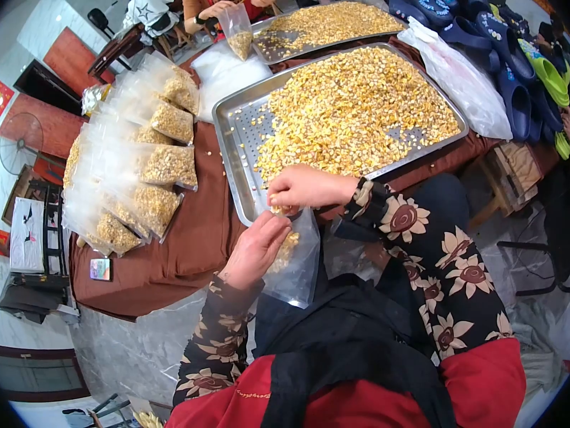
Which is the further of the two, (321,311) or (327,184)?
(321,311)

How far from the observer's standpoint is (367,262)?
40.66 inches

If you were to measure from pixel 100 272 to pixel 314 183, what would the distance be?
81.4 cm

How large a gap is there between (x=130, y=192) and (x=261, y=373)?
0.539 meters

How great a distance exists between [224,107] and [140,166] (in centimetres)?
28.9

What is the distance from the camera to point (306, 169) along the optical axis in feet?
0.951

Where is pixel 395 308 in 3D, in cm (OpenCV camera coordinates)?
(19.9, 17.1, 33.3)

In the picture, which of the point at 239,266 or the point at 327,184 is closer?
the point at 327,184

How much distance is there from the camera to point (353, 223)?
0.952 ft

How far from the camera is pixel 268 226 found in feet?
1.017

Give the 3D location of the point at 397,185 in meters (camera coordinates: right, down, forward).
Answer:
(0.231, -0.057, 0.406)

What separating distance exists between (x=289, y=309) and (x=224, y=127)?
47.7cm

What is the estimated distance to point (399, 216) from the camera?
0.254 m

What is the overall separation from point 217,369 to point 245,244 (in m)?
0.218

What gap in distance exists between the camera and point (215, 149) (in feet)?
1.825

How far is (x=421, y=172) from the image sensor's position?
40.6 cm

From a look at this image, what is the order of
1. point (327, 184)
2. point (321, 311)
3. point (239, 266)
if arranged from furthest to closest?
1. point (321, 311)
2. point (239, 266)
3. point (327, 184)

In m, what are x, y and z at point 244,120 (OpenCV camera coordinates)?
(-0.110, -0.256, 0.557)

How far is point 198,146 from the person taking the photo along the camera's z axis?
0.579 metres

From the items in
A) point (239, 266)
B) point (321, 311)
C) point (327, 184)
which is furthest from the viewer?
point (321, 311)

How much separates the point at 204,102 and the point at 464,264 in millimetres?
753

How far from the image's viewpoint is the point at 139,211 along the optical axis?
47.8 cm
